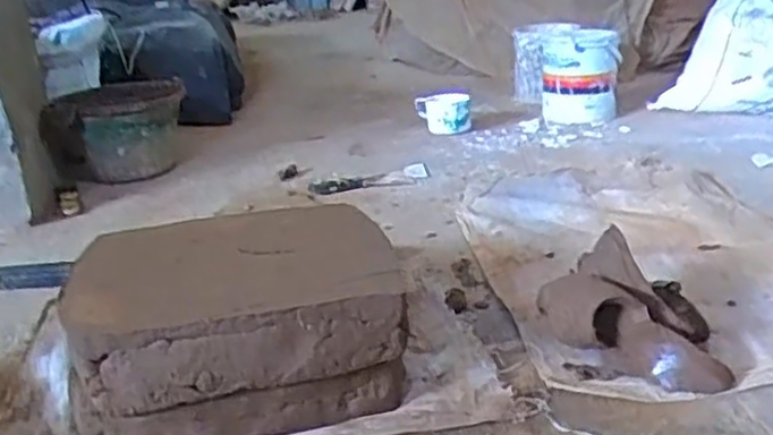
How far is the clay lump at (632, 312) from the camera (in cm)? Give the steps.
Opposite edges: (595, 243), (730, 388)
Real size ~ 21.3 cm
Size in pixels = sqrt((730 - 595)**2 + (388 - 243)**2) = 198 px
Focal length ~ 780 px
Distance = focal length * real size / size in pixels = 780 * 21.3 / 198 = 83.9 cm
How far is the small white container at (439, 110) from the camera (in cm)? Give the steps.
Opposite edges: (415, 108), (470, 108)
Real size ~ 12.8 cm
Size in pixels = 470 - 415 = 55 px
Distance = focal length * real size / size in pixels = 780 * 12.8 / 55 = 181.5 cm
